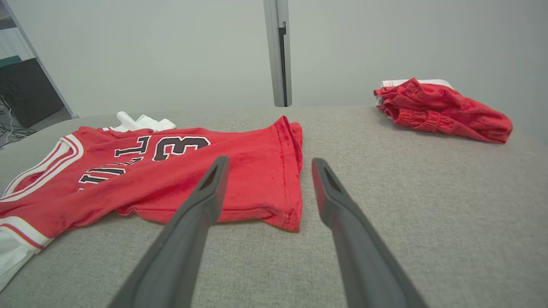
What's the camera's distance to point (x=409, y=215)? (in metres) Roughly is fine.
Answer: Around 0.19 m
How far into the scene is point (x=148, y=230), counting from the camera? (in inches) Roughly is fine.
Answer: Around 8 in
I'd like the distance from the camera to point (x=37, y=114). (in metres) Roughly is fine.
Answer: Around 1.65 m
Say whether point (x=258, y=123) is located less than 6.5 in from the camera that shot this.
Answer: No
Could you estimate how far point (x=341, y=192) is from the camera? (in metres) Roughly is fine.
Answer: Around 0.08 m
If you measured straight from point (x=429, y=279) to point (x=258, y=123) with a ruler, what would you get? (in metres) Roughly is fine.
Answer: Around 0.30 m
